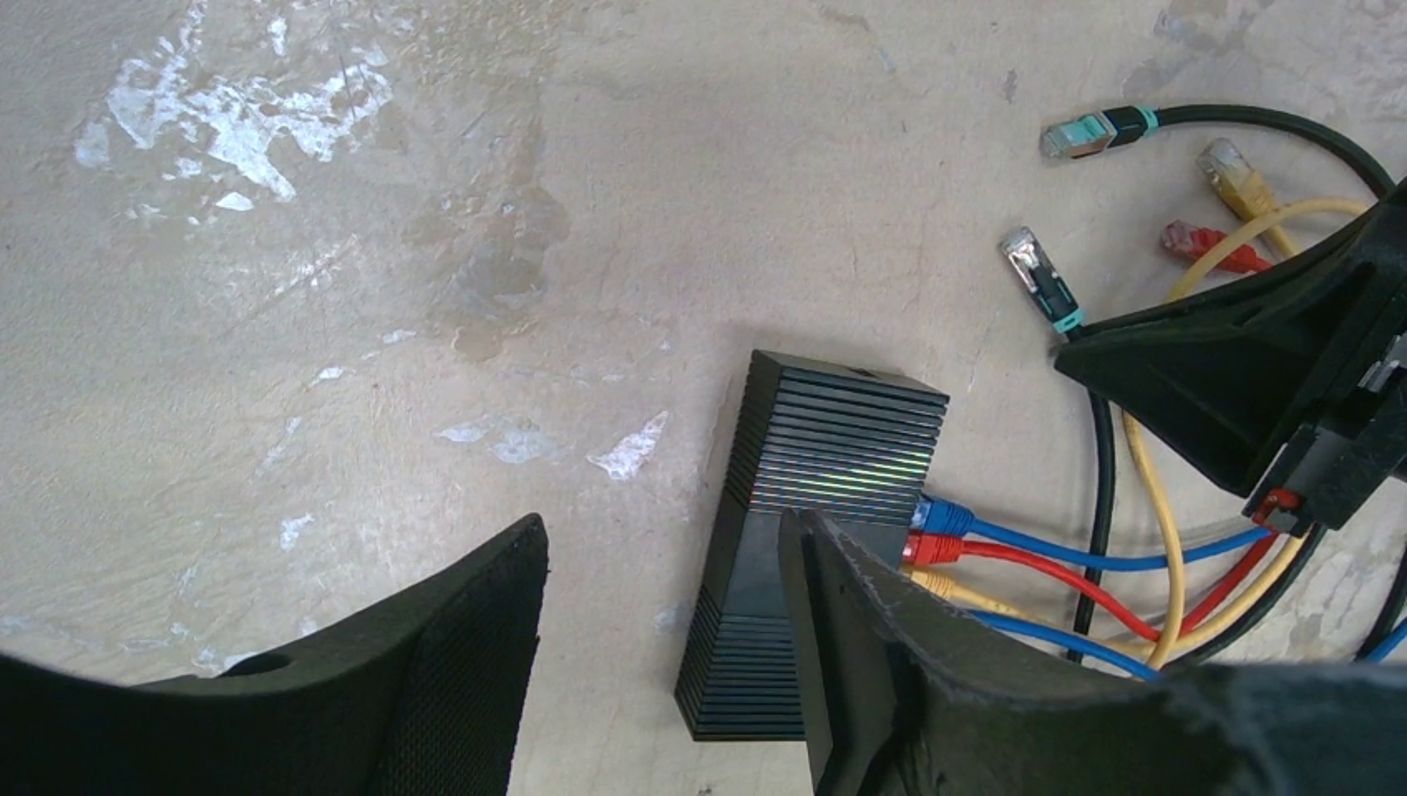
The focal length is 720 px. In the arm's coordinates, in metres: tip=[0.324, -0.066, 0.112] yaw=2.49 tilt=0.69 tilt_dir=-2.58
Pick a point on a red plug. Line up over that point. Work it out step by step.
Red plug: pixel (1185, 239)
Where the gripper would land: (605, 418)
Gap right in the image: about 0.239 m
Gap up in the image: about 0.064 m
Image right, in the arm's axes = (cos(yaw), sin(yaw)) = (cos(2.49), sin(2.49)) = (-0.795, 0.606)
Image up, in the arm's axes = (-sin(yaw), cos(yaw)) = (-0.606, -0.795)
Move = gap right * image right + gap up * image up = 0.239 * (-0.795, 0.606) + 0.064 * (-0.606, -0.795) = (-0.229, 0.094) m
Goal = tip + move = (0.324, -0.066) + (-0.229, 0.094) = (0.095, 0.028) m
Distance to move = sqrt((-0.229)^2 + 0.094^2) = 0.248 m
Lined up before moving (within 0.02 m)? 0.248 >= 0.02, so no
